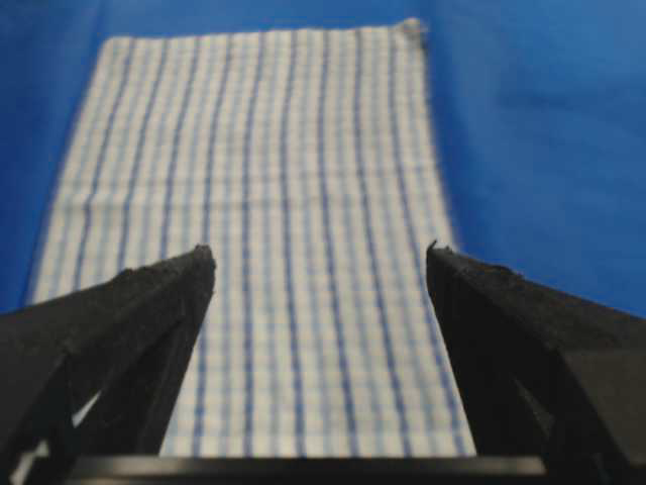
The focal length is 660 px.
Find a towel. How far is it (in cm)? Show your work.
Pixel: (293, 201)
Endpoints: (37, 260), (451, 236)
Size in pixels = √((451 - 37)² + (260 - 236)²) = 415 px
True size ≈ 25.3 cm
Depth = focal length · true size / size in pixels = 660 · 25.3 / 415 = 40.2 cm
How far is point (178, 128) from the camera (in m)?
0.46
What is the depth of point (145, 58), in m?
0.50
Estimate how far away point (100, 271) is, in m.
0.39
